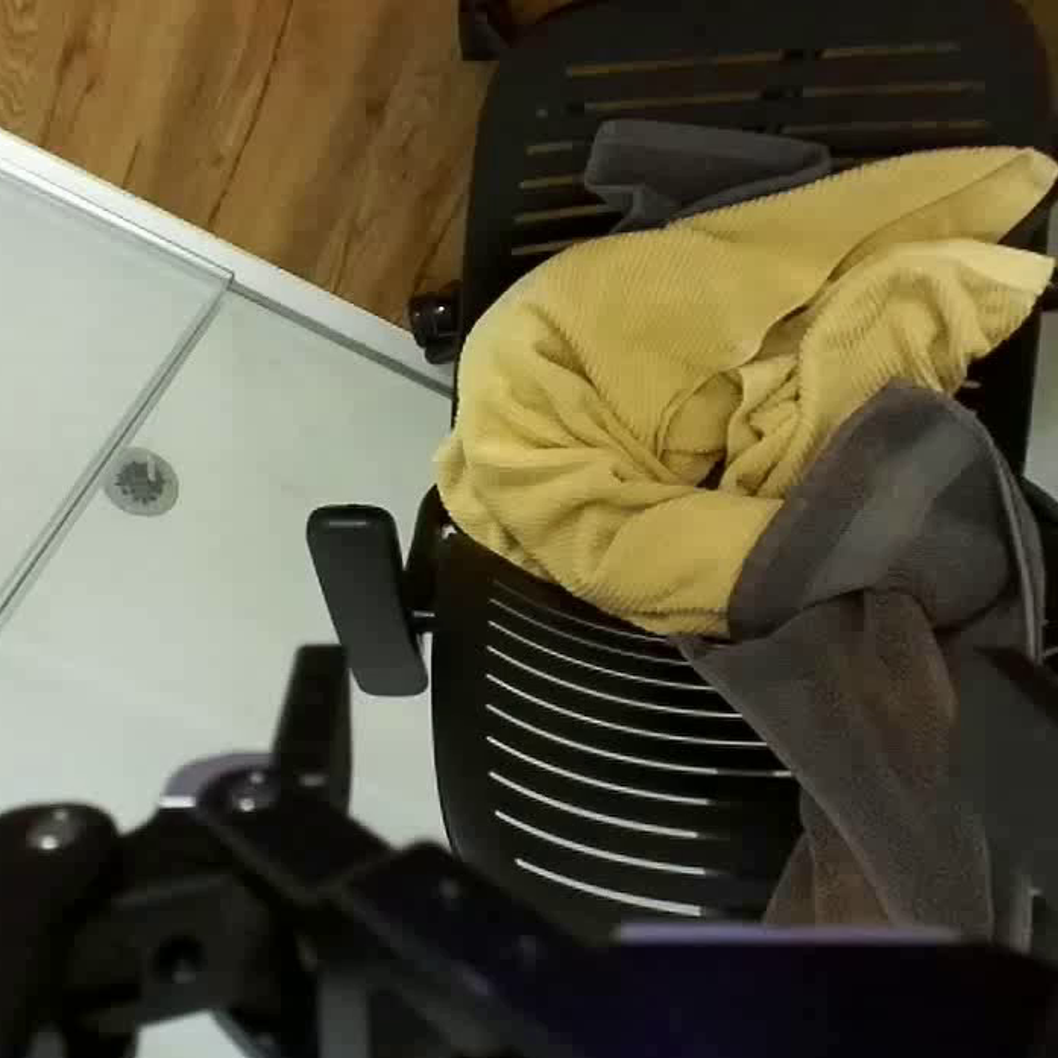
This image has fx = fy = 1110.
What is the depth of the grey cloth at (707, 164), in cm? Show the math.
Real span: about 17.7 cm
Edges: (583, 180), (827, 149)
Apparent span = sqrt((827 - 583)^2 + (180 - 149)^2) = 246 px
Distance from the camera = focal length * real span / apparent span = 1110 * 17.7 / 246 = 79.9 cm
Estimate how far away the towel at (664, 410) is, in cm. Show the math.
Real span: about 42.2 cm
Edges: (516, 564), (910, 155)
Apparent span = sqrt((910 - 516)^2 + (564 - 155)^2) = 568 px
Distance from the camera = focal length * real span / apparent span = 1110 * 42.2 / 568 = 82.5 cm
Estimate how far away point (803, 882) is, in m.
0.718
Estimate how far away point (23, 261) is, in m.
1.243
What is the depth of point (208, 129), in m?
1.325
